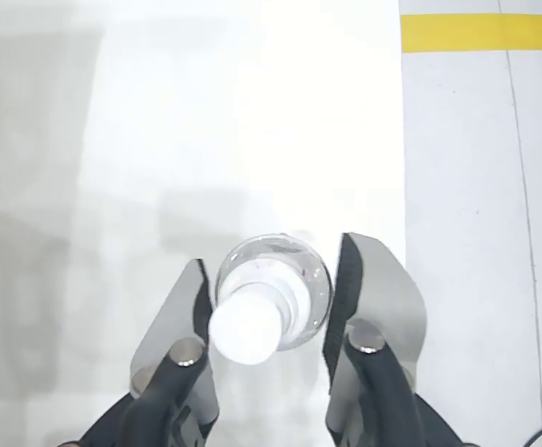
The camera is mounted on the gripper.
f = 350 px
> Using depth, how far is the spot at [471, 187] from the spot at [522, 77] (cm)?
34.7
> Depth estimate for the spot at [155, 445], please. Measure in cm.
7.0
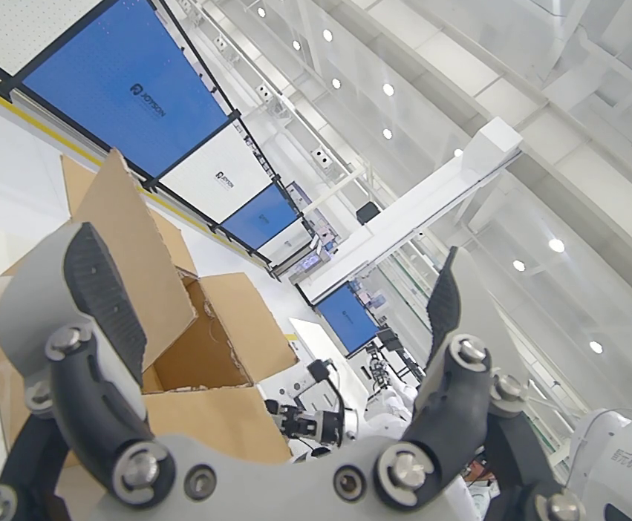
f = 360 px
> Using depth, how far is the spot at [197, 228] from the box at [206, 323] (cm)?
372.0
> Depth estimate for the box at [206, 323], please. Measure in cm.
64.2
